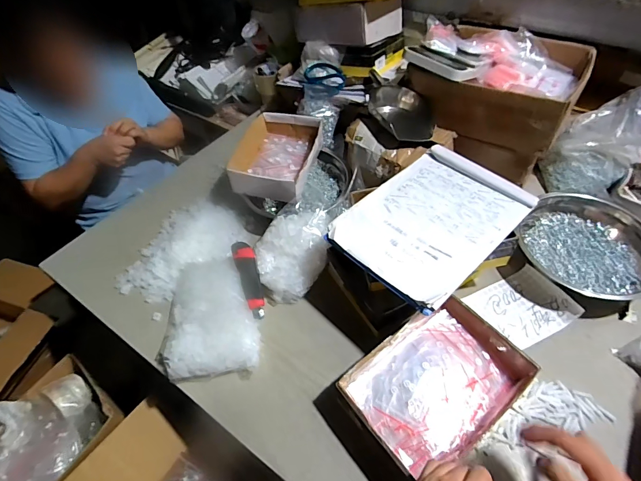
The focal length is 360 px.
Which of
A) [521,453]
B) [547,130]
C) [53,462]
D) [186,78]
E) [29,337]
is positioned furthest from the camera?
[186,78]

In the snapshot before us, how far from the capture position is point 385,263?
1.810 ft

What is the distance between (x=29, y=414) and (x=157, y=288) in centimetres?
47.0

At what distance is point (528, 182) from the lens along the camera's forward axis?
0.874 metres

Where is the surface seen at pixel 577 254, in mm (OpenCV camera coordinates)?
(507, 28, 710)

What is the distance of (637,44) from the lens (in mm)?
739

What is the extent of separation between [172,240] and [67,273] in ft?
0.710

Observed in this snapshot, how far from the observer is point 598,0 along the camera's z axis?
0.719 metres

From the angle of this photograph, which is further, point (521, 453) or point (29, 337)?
point (29, 337)

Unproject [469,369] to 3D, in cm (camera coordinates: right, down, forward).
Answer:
(22.7, 19.6, 54.9)

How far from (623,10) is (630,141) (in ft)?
0.835

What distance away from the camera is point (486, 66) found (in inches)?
30.24

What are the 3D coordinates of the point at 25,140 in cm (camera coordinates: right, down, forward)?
(-72.8, -24.7, 90.7)

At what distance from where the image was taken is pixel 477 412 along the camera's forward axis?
1.692ft

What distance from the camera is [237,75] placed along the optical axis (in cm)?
120.2

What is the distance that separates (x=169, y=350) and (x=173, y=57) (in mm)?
1151

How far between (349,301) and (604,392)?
0.424 metres

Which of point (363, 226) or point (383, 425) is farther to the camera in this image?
point (363, 226)

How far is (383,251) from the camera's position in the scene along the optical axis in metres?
0.567

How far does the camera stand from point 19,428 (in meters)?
0.826

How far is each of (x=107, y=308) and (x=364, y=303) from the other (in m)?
0.489

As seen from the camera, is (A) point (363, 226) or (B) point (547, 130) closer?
(A) point (363, 226)

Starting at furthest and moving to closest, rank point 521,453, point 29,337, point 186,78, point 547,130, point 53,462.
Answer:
point 186,78 > point 29,337 > point 53,462 > point 547,130 > point 521,453
